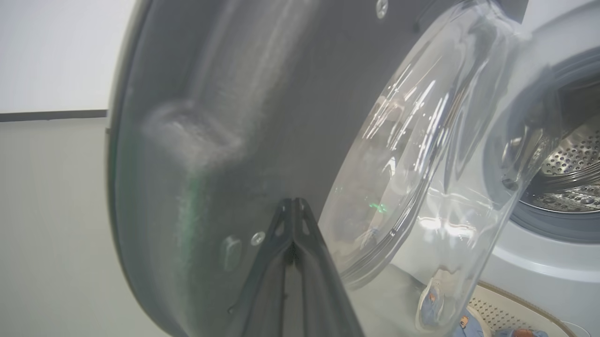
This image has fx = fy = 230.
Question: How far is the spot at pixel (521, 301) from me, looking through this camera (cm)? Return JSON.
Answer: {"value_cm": 47.8}

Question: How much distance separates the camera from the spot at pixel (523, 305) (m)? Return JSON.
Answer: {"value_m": 0.477}

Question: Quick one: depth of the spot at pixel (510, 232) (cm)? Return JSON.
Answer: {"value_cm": 45.2}

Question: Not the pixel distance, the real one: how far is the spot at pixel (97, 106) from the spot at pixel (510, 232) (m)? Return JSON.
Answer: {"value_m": 1.663}

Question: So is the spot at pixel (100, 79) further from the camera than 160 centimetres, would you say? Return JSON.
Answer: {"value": false}

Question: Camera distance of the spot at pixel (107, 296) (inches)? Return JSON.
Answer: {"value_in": 19.4}

